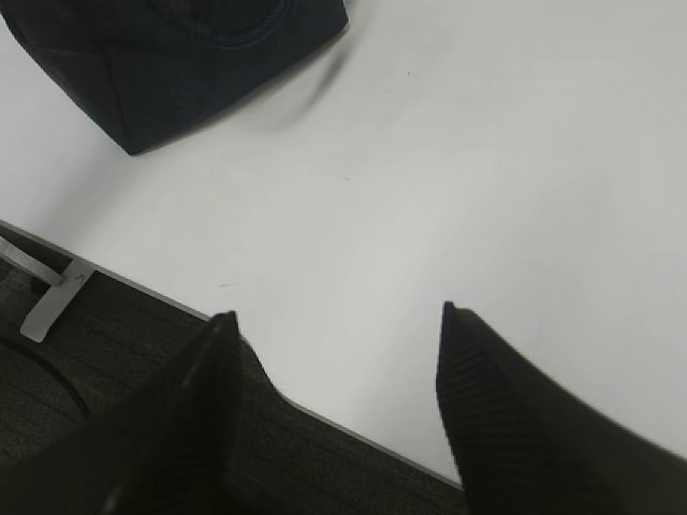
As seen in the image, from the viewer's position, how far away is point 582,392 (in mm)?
310

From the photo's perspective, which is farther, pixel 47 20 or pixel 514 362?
pixel 47 20

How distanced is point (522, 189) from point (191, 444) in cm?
34.8

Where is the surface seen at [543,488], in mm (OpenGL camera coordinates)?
(25, -32, -67)

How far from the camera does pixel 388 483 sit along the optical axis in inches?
39.87

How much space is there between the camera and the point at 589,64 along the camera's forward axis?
459 millimetres

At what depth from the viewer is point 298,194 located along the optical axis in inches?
15.48

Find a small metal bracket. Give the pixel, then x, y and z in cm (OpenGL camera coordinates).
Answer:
(49,295), at (-69.8, -13.6, -125.3)

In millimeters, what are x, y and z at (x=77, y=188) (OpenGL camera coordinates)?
(-201, 37, -398)

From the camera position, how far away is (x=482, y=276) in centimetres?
35.2

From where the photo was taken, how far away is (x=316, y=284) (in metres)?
0.353

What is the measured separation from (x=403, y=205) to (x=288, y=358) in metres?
0.139

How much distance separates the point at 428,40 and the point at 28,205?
14.17 inches

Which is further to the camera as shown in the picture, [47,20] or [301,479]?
[301,479]

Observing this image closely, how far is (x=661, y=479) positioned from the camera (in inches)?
2.39

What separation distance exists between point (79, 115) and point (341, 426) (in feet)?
1.080

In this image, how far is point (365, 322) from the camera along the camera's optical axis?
13.27 inches

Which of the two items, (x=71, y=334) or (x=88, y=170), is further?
(x=71, y=334)
